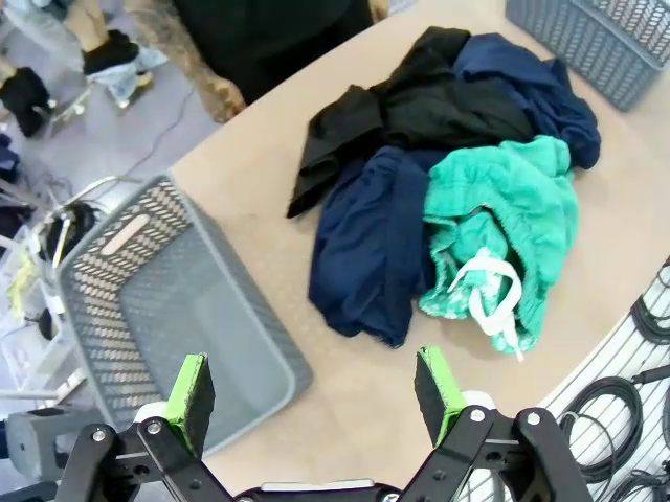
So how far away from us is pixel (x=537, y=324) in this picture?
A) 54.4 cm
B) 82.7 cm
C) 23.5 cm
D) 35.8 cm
D
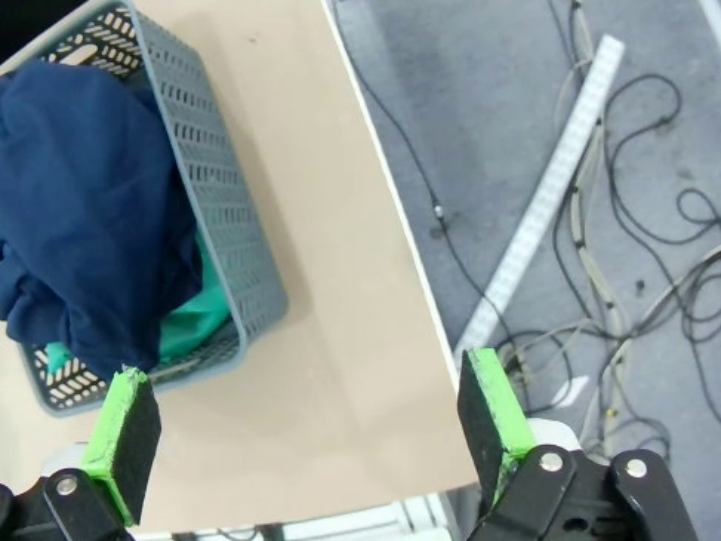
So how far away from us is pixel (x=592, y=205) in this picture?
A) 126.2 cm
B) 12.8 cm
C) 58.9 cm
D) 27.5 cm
A
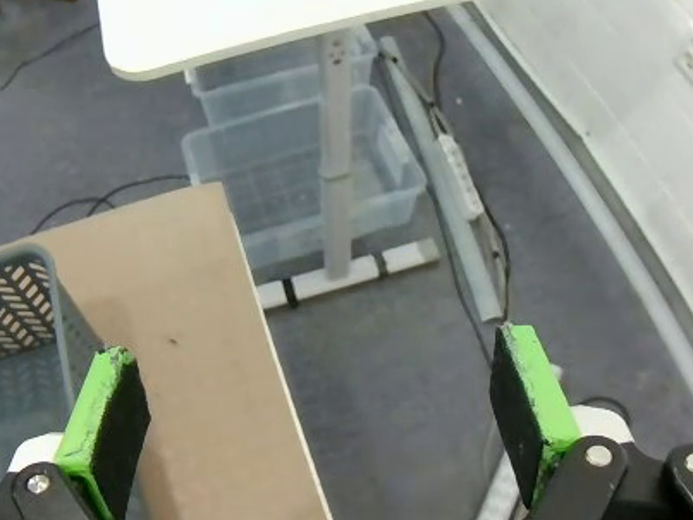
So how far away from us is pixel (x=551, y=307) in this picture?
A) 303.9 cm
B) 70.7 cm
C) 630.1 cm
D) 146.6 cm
D
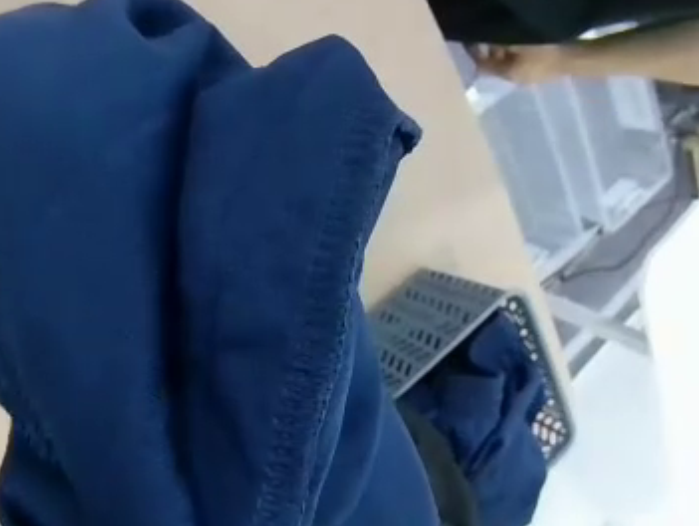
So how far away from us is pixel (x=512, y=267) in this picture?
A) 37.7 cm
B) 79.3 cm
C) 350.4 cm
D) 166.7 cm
B
